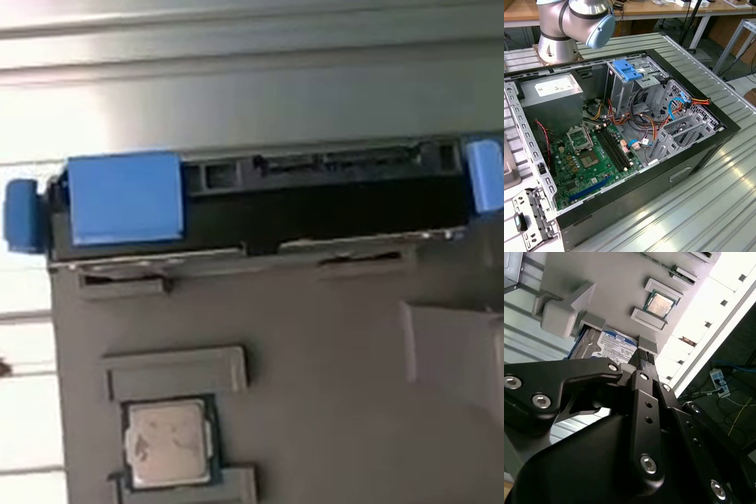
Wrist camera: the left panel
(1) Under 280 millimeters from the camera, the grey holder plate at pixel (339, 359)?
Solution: no
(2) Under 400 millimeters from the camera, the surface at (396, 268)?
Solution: yes
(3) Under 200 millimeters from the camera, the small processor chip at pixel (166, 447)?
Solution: no
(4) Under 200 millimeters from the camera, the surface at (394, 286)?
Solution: no
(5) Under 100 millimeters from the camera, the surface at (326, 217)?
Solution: no
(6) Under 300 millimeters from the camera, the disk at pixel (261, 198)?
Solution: yes
